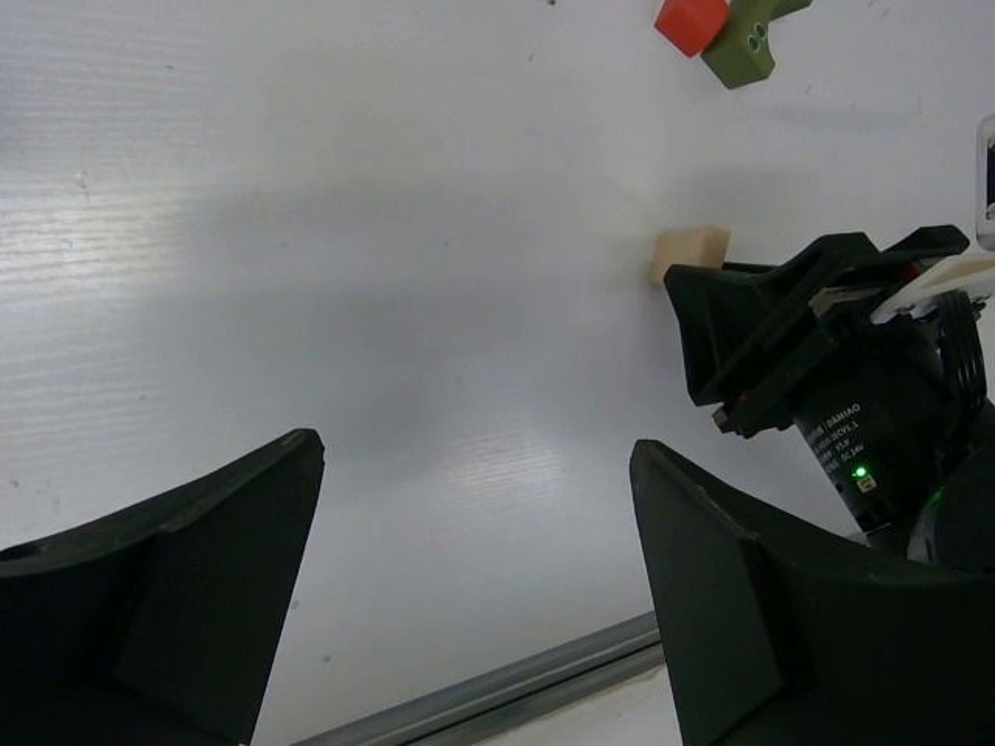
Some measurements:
Which object is more distant from the gripper's fingertips, the green block at pixel (740, 61) or the pale tan wooden block at pixel (700, 247)?
the green block
As seen in the picture, which way should the gripper move horizontally to make room between itself and the red block at pixel (689, 22)?
left
If the gripper were moved 40 centimeters forward, would its fingertips pass beyond the red block at pixel (689, 22)?
yes
Up or down in the image: which way must the red block at pixel (689, 22) move to reach the pale tan wooden block at pixel (700, 247)?
down
